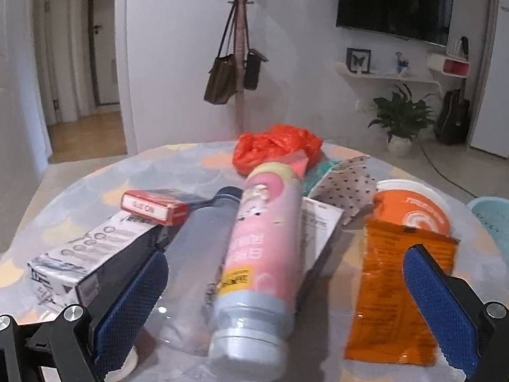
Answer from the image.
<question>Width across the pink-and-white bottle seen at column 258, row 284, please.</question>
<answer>4.6 centimeters</answer>
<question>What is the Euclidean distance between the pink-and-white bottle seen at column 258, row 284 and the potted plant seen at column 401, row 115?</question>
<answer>208.1 centimeters</answer>
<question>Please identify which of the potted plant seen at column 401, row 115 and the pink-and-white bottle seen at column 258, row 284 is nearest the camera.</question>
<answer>the pink-and-white bottle</answer>
